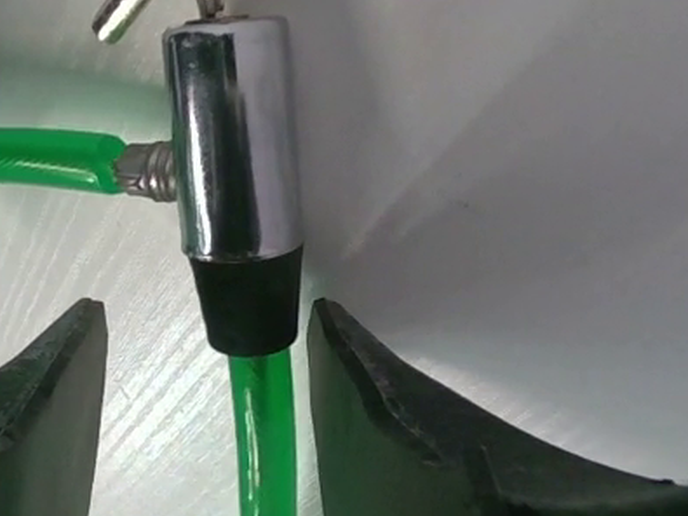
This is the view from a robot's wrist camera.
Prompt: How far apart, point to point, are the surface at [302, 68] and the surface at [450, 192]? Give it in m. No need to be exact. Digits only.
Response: 0.03

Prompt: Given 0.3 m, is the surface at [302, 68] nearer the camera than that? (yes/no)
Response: yes

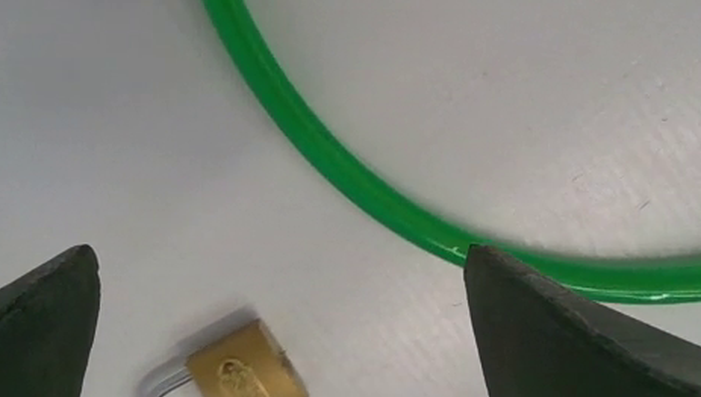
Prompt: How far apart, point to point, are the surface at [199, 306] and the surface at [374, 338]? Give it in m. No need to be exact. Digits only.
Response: 0.07

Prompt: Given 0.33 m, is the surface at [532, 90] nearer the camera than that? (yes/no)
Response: yes

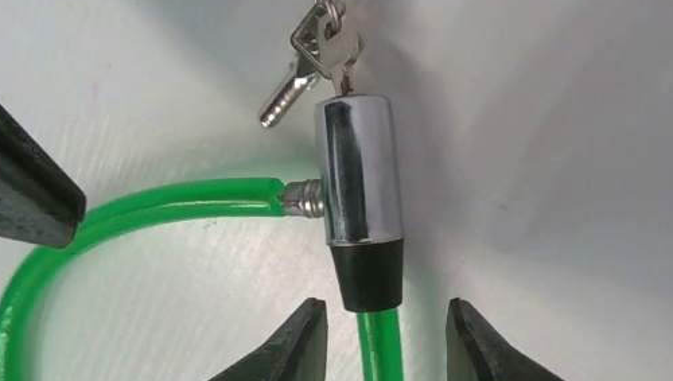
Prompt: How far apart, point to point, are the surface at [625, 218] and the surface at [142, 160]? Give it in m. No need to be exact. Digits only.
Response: 0.16

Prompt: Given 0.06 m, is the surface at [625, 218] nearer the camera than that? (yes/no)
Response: no

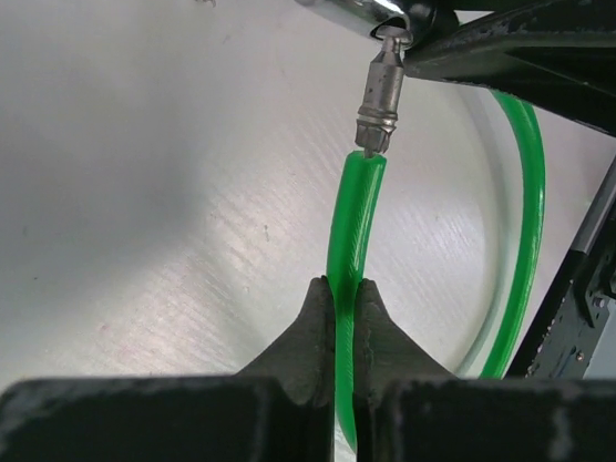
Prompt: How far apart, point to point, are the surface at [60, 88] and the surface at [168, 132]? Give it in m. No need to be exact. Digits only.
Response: 0.03

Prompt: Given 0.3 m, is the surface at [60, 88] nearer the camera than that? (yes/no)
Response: yes

